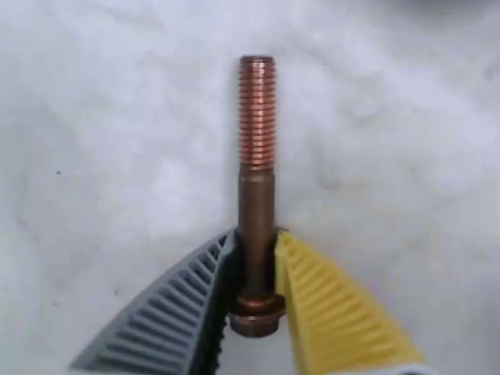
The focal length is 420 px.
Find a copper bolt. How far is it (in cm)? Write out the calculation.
Location: (257, 312)
Edge pixels: (256, 336), (266, 56)
Size in pixels = √((266 - 256)² + (336 - 56)²) = 280 px
Physical size ≈ 8.4 cm
Distance from the camera = focal length · physical size / size in pixels = 420 · 8.4 / 280 = 12.6 cm
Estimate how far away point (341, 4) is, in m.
0.119
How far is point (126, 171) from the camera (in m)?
0.136
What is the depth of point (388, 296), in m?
0.145
